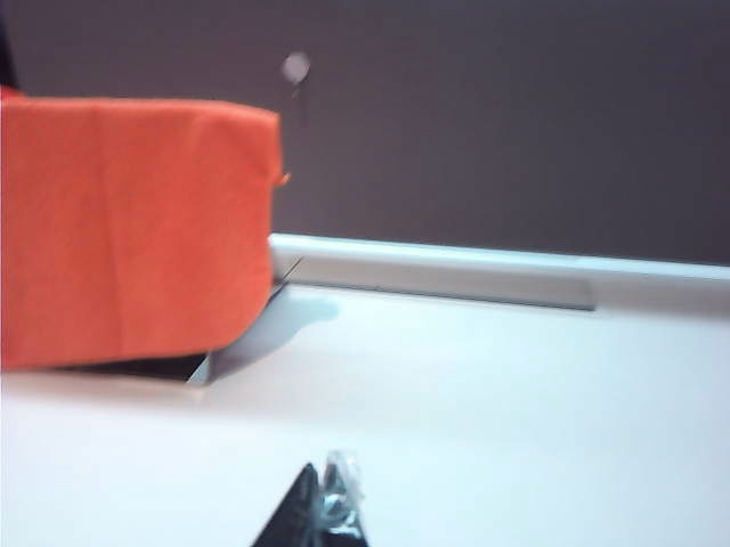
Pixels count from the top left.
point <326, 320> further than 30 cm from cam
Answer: yes
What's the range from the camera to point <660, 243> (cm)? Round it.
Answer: 66
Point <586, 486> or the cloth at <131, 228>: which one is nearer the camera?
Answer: point <586, 486>
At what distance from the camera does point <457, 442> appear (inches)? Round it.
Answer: 15
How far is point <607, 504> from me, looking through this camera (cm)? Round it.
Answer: 32
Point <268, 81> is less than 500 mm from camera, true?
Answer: no
